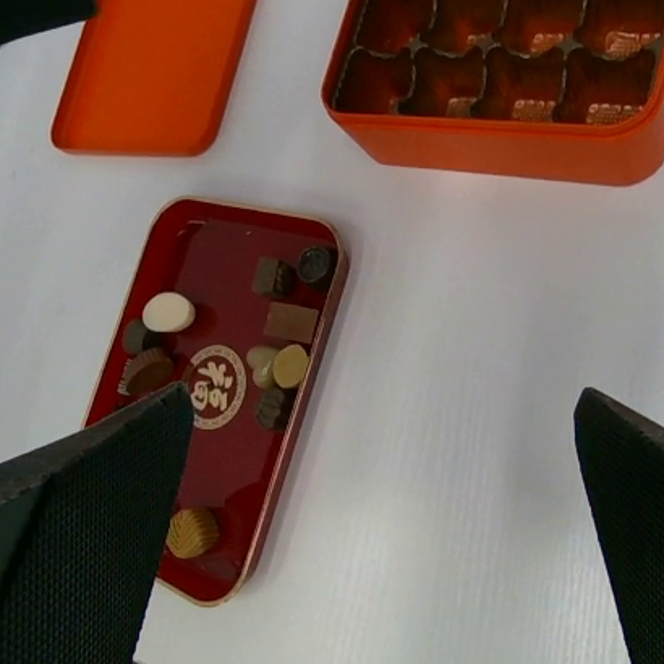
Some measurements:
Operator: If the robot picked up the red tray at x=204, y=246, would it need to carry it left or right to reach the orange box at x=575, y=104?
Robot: right
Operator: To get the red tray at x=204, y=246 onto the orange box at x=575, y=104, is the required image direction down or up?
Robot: up
